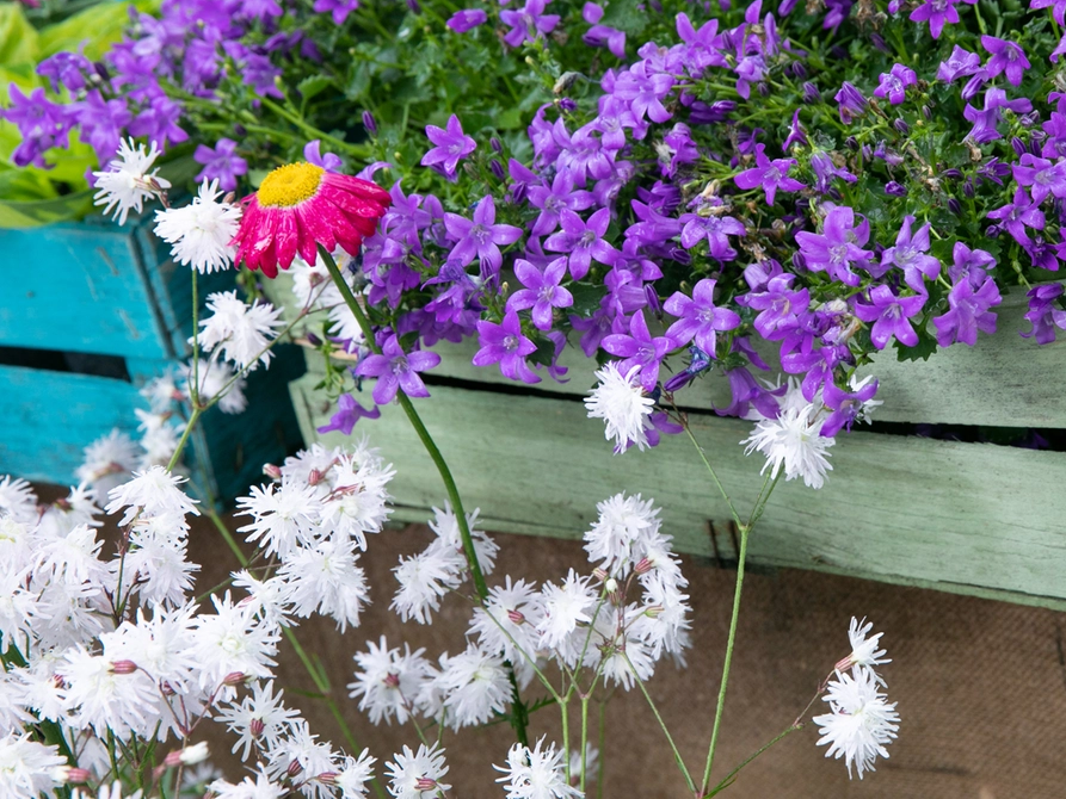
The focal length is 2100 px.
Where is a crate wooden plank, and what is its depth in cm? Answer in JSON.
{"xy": [846, 518], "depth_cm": 73.1}
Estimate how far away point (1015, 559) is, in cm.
70.9
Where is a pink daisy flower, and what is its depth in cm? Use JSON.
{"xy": [306, 216], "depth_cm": 64.4}
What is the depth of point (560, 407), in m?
0.762
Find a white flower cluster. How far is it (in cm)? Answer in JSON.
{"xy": [857, 705], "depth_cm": 63.0}
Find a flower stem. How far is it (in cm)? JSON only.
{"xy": [447, 478], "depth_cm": 67.2}
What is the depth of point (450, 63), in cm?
79.3
